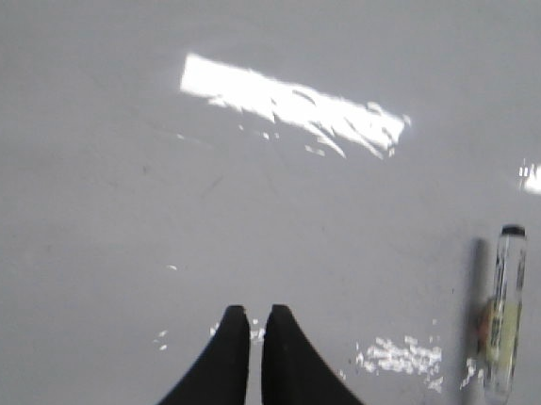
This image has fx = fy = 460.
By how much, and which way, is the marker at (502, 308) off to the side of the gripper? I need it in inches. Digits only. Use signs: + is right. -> +6.4
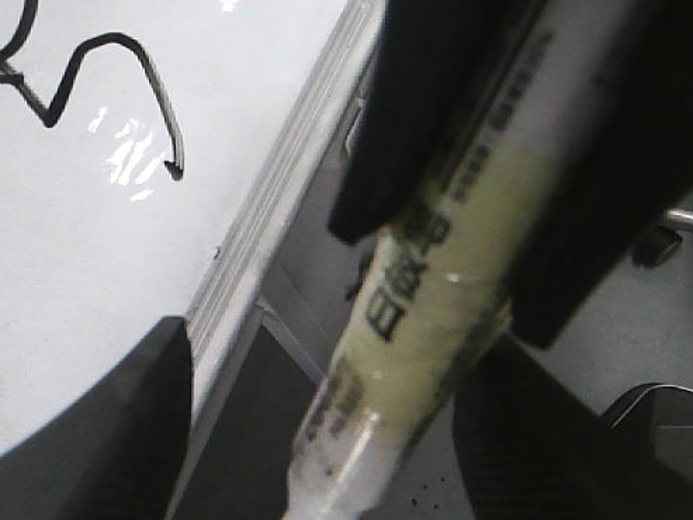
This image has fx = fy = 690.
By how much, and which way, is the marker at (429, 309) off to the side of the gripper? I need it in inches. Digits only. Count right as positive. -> +0.5
